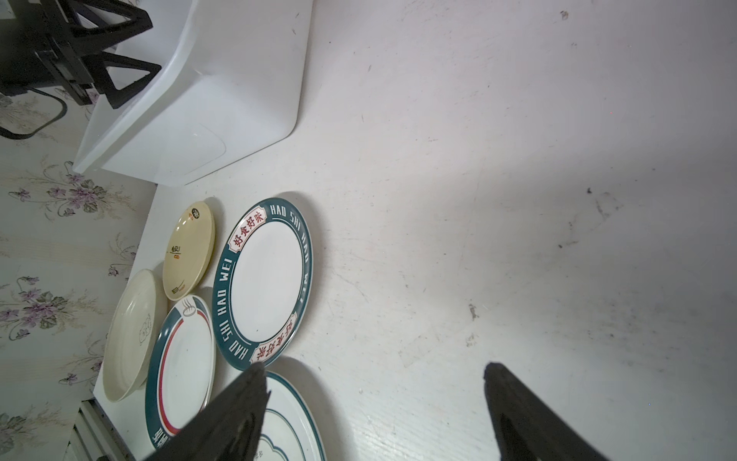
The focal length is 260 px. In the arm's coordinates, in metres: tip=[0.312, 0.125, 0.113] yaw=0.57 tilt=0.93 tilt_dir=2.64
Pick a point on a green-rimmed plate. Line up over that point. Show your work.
Green-rimmed plate: pixel (265, 266)
Going straight down, the gripper lands at: (455, 350)
Offset right in the picture ≈ -0.223 m
Offset up in the picture ≈ 0.075 m
Picture right, in the arm's axes = (cos(yaw), sin(yaw)) = (cos(0.57), sin(0.57)) = (0.842, 0.540)
Picture up, in the arm's axes = (-sin(yaw), cos(yaw)) = (-0.540, 0.842)
Move = offset right * picture right + offset up * picture up = -0.223 * (0.842, 0.540) + 0.075 * (-0.540, 0.842) = (-0.228, -0.057) m
New position = tip + move = (0.312, 0.125) + (-0.228, -0.057) = (0.084, 0.068) m
Length of the move = sqrt((-0.228)^2 + (-0.057)^2) = 0.235 m
Lined up to begin with (within 0.02 m)? 0.235 >= 0.02, so no
